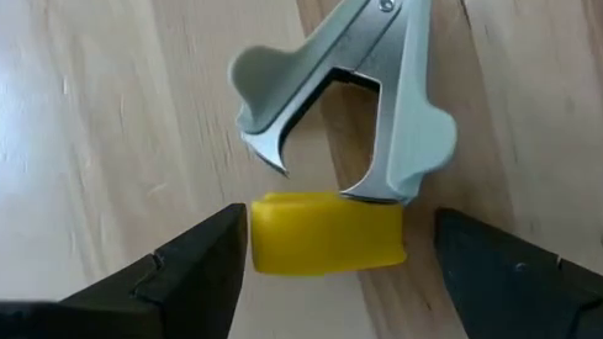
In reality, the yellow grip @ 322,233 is 0.018 m wide.
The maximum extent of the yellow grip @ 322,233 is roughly 0.035 m.
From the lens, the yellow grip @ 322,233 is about 0.090 m away.
